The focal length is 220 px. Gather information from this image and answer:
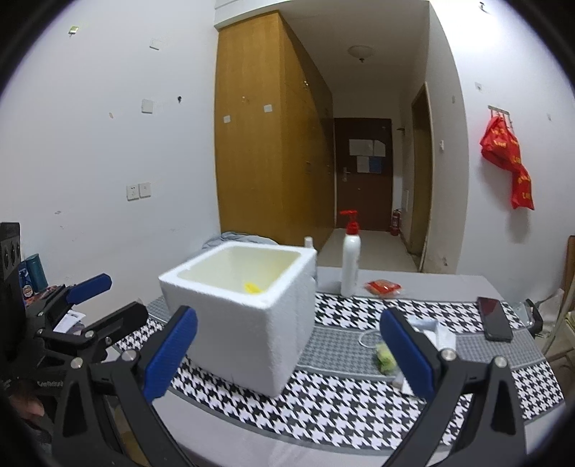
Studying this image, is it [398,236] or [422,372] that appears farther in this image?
[398,236]

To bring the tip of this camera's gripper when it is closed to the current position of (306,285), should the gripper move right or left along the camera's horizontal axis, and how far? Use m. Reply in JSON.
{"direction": "right", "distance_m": 0.026}

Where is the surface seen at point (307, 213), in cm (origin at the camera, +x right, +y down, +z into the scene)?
(19.3, -31.2, 220.0)

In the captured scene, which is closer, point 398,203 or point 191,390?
point 191,390

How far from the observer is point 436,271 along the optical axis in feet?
5.195

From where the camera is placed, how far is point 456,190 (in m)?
1.191

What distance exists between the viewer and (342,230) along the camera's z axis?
12.895 feet

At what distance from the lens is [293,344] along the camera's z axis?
0.909ft

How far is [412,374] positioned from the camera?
0.067 meters

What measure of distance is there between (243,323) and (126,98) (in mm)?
1377

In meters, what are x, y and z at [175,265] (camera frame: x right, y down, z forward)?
(-0.774, 0.142, 1.371)

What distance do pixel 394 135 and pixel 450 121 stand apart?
7.812ft

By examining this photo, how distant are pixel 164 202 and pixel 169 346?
55.43 inches

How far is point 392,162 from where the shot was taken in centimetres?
336.4

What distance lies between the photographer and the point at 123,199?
94.3 cm

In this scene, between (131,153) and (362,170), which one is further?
(362,170)

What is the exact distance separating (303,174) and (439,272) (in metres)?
1.499

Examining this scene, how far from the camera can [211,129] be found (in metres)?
1.546

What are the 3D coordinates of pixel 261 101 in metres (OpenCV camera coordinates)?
(-0.194, -1.064, 1.382)

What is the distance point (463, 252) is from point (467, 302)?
39.65 inches

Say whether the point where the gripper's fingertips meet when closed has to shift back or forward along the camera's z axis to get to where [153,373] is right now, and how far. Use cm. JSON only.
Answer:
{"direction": "back", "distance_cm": 6.9}

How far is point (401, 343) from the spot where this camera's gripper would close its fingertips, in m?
0.069

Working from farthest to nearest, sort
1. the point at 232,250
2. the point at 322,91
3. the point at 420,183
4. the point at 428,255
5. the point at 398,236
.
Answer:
the point at 398,236
the point at 322,91
the point at 420,183
the point at 428,255
the point at 232,250

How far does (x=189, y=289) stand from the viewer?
237 millimetres

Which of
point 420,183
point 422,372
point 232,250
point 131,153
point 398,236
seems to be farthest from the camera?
point 398,236

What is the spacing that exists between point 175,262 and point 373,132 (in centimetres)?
365.2

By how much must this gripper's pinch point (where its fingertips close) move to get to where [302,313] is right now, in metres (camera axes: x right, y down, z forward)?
(0.019, 0.061, 0.174)
